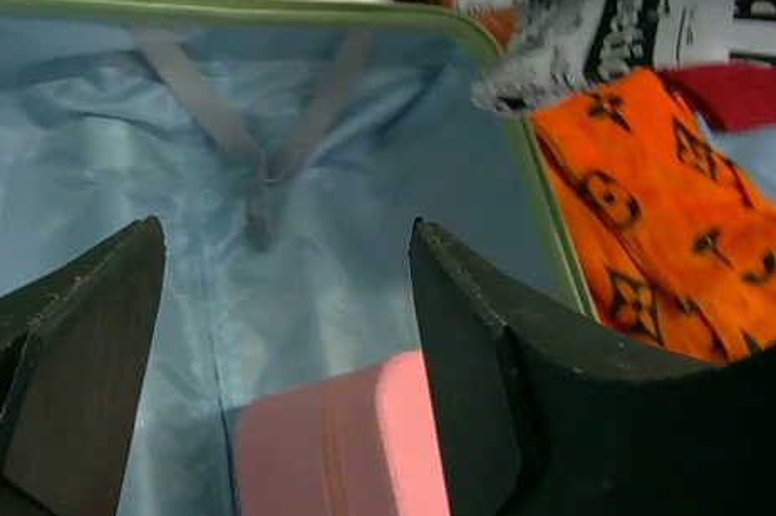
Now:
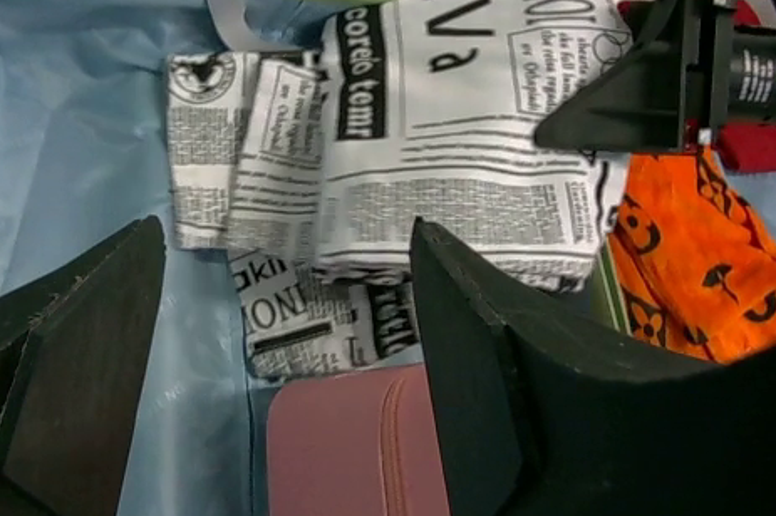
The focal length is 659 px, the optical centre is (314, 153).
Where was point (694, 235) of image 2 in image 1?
[679, 203]
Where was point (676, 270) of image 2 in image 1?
[661, 241]
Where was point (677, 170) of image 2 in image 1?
[654, 139]
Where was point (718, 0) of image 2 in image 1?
moved
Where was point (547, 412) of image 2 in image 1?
on the gripper
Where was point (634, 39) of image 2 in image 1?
hidden
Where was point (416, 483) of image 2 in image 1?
[355, 486]
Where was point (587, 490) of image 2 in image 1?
on the gripper
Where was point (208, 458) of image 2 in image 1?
[188, 481]
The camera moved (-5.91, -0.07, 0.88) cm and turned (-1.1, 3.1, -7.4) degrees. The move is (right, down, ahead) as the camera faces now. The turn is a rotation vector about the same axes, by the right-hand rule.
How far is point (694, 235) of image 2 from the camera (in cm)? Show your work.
Match in image 1: (679, 203)
Lens distortion: small
Corrected for the turn = (679, 203) rotated by (1.1, -3.1, 7.4) degrees = (625, 232)
Shift in x = 625 − 694 = -69 px
Pixels from centre = 625 − 314 = 311 px
Depth = (focal length × move right − pixels from centre × move ahead) / shift = (659 × (-5.91) − 311 × 0.88) / (-69) = (-3894.69 − 273.68) / (-69) = -4168.37 / (-69) = 60.4 cm
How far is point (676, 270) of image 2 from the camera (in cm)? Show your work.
Match in image 1: (661, 241)
Lens distortion: small
Corrected for the turn = (661, 241) rotated by (1.1, -3.1, 7.4) degrees = (603, 266)
Shift in x = 603 − 676 = -73 px
Pixels from centre = 603 − 314 = 289 px
Depth = (focal length × move right − pixels from centre × move ahead) / shift = (659 × (-5.91) − 289 × 0.88) / (-73) = (-3894.69 − 254.32) / (-73) = -4149.01 / (-73) = 56.8 cm
